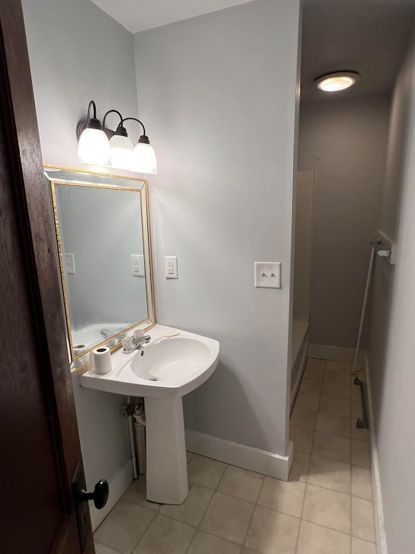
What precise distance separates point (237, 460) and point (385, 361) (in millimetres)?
1008

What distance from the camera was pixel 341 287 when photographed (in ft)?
9.45

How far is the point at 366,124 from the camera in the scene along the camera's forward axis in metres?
2.55

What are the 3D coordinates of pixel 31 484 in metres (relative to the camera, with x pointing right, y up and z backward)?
(-0.27, -0.32, -0.50)

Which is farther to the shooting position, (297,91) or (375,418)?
(375,418)

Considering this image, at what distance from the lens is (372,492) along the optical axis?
1.62 m

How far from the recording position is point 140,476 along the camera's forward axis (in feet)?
5.91

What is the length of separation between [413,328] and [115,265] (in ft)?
4.35

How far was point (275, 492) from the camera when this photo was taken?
1646 mm

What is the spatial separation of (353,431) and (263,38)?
2.29 meters

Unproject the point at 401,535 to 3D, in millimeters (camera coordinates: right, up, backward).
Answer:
(630, -838, -994)

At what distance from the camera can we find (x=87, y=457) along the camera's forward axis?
147cm

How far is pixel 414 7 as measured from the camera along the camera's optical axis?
1.41 metres

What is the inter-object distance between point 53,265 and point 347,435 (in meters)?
2.15

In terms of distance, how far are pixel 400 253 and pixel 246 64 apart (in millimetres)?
1093

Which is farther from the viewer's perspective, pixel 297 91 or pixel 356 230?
pixel 356 230

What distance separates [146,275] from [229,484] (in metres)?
1.24

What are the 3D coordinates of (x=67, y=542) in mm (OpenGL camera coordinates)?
(-262, -498, -593)

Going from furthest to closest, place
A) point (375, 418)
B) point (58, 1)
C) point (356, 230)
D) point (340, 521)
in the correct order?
point (356, 230) → point (375, 418) → point (340, 521) → point (58, 1)

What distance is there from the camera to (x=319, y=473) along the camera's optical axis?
1745 millimetres

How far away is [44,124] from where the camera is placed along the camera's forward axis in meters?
1.20

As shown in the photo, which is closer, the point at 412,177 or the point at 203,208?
the point at 412,177

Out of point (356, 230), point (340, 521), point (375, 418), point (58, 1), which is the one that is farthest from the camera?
point (356, 230)
